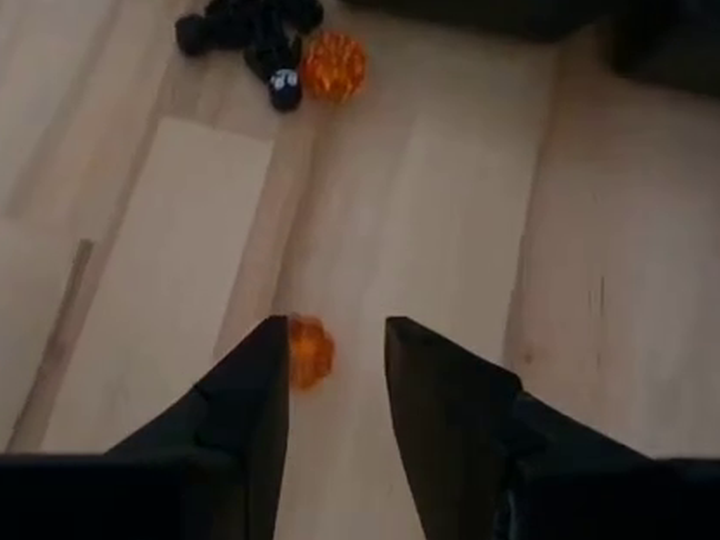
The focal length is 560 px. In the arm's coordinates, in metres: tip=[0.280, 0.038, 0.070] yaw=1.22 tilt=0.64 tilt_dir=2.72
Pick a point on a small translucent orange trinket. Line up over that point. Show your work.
Small translucent orange trinket: pixel (308, 338)
Going straight down, the gripper lands at: (321, 372)
Gap right in the picture ≈ -0.004 m
Gap up in the picture ≈ 0.010 m
Picture right, in the arm's axes = (cos(yaw), sin(yaw)) = (cos(1.22), sin(1.22)) = (0.344, 0.939)
Picture up, in the arm's axes = (-sin(yaw), cos(yaw)) = (-0.939, 0.344)
Move = gap right × picture right + gap up × picture up = -0.004 × (0.344, 0.939) + 0.010 × (-0.939, 0.344) = (-0.011, 0.000) m
New position = tip + move = (0.280, 0.038) + (-0.011, 0.000) = (0.269, 0.038) m
Distance to move = √((-0.011)² + 0.000²) = 0.011 m
Lined up before the move (within 0.02 m)? 0.011 < 0.02, so yes
